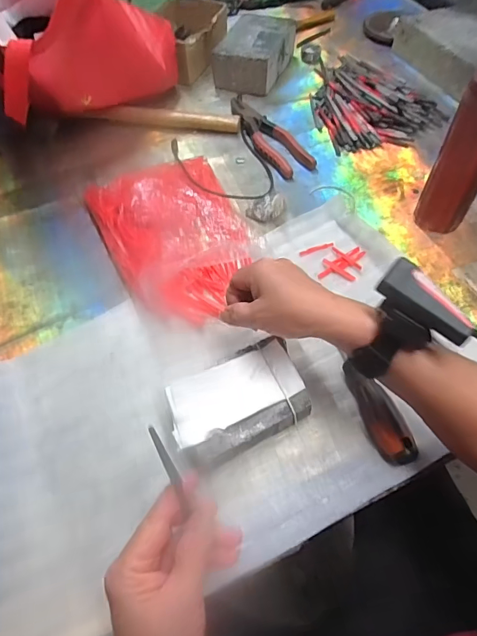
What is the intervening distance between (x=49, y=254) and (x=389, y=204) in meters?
0.45

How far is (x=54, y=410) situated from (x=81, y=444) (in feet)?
0.17

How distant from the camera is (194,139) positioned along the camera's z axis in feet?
2.13

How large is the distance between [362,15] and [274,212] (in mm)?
602

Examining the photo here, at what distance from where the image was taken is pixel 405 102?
0.64 meters

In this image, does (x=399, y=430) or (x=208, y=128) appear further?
(x=208, y=128)

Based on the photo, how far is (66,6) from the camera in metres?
0.47

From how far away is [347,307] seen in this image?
1.074 ft

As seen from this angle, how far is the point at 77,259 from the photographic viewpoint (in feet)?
1.75

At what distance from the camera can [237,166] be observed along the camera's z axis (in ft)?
2.03

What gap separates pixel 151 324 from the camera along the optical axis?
0.47m

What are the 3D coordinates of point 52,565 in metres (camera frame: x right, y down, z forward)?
(-0.155, 0.206, 0.349)

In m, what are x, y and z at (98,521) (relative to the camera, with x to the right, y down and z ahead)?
(-0.123, 0.179, 0.369)

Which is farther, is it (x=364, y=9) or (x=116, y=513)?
(x=364, y=9)

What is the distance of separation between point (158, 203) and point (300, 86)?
15.23 inches

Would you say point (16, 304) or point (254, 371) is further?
point (16, 304)

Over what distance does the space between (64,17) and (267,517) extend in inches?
22.44

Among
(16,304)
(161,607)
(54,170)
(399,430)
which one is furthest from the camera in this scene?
(54,170)

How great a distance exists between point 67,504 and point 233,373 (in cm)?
19.0

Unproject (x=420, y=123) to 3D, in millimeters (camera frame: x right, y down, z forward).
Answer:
(279, -300, 645)

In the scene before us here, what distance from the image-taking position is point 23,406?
42.9cm

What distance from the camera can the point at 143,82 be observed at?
63.4 centimetres

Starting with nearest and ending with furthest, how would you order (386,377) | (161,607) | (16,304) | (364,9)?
(161,607) → (386,377) → (16,304) → (364,9)
